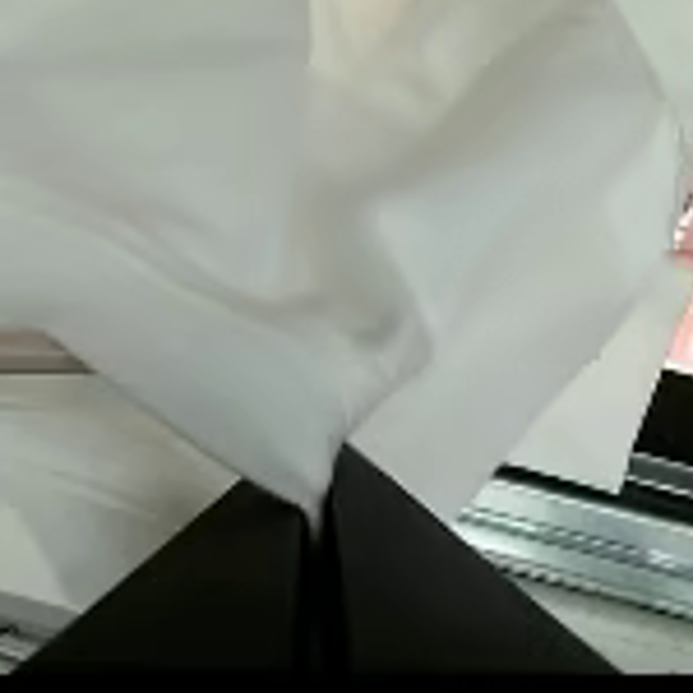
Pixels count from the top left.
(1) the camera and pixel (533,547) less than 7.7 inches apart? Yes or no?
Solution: No.
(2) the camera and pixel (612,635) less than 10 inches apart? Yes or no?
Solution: No.
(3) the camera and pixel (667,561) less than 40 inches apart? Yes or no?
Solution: Yes.
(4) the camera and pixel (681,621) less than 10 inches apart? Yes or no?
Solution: No.
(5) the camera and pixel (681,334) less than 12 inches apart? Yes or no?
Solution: No.
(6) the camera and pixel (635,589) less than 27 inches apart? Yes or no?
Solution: Yes.
